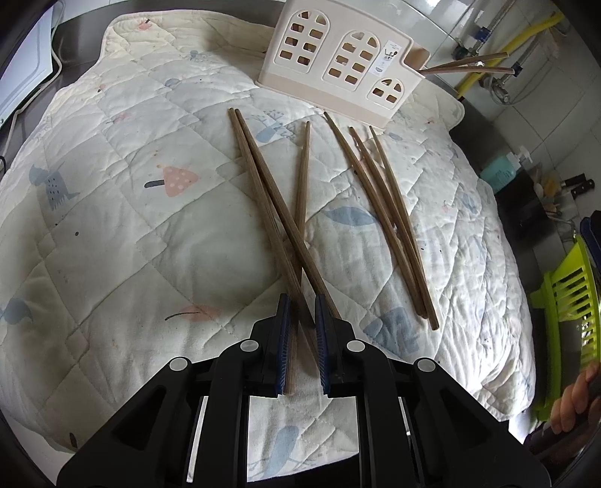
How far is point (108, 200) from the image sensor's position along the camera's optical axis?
11.3 centimetres

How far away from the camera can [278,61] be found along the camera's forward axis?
211 mm

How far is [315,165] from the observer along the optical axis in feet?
0.647

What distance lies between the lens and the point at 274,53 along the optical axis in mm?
202

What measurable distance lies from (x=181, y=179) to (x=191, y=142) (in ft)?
0.137

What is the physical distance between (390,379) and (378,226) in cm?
14.7

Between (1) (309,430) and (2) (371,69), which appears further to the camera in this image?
(2) (371,69)

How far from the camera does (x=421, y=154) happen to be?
305 mm

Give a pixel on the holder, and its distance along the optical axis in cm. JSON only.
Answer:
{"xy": [339, 72], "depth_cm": 21.6}

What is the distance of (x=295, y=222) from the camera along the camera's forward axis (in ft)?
0.517

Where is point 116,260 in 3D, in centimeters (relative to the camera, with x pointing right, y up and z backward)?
(-10.9, -1.1, -10.3)

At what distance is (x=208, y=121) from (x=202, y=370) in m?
0.197

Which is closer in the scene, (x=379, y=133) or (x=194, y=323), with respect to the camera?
(x=194, y=323)

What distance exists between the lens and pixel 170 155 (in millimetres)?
147

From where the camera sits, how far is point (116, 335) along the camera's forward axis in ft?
0.280

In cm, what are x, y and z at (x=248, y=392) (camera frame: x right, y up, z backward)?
(-1.8, -5.0, -6.4)

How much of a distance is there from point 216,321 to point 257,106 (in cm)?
21.1

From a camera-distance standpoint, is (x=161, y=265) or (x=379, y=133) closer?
(x=161, y=265)
